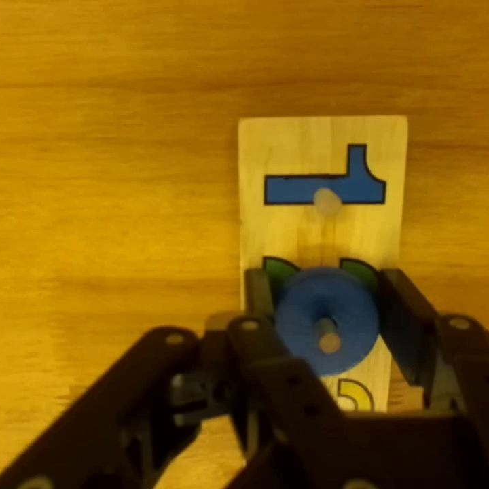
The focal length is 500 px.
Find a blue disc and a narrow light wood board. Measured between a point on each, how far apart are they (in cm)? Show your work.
Blue disc: pixel (303, 316), depth: about 15.5 cm
Narrow light wood board: pixel (280, 235), depth: about 16.5 cm
Difference across the image: about 2.6 cm
Depth difference = 16.5 - 15.5 = 1.0 cm
Total distance = sqrt(difference across the image^2 + depth difference^2) = sqrt(2.6^2 + 1.0^2) = 2.8 cm
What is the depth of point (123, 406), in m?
0.094
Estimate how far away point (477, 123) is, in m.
0.165
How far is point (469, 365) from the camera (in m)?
0.102
